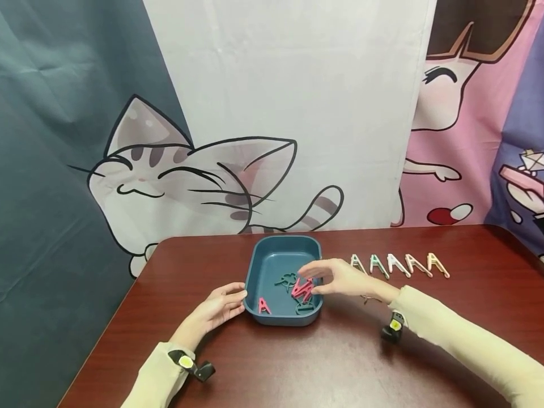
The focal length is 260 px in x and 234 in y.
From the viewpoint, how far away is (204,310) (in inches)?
19.46

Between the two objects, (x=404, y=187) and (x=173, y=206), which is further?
(x=173, y=206)

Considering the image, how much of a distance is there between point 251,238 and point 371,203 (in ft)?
1.202

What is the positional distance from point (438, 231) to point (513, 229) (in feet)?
0.553

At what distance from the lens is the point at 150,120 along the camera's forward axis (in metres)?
0.599

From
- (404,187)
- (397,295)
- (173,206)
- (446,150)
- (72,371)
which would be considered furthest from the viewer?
(173,206)

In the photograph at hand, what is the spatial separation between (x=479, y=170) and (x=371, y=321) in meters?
0.482

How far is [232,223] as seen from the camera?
0.788 metres

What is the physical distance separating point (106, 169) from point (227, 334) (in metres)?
0.510

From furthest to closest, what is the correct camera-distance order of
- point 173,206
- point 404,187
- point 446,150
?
point 173,206, point 404,187, point 446,150

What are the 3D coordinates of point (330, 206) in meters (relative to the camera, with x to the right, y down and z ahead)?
(0.162, 0.009, 0.730)

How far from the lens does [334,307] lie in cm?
56.7

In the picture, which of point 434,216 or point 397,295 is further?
point 434,216

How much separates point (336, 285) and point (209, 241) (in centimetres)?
45.9

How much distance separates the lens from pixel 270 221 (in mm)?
780

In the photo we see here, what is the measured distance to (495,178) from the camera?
65.2 centimetres

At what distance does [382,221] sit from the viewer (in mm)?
753

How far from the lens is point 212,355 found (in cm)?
51.1

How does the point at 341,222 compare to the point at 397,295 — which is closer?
the point at 397,295

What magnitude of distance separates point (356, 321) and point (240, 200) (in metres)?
0.432

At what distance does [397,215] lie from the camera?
2.421 feet

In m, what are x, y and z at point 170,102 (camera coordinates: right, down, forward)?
(-0.219, -0.240, 0.573)

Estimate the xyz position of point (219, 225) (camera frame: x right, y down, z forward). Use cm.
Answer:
(-15.9, 7.4, 79.6)
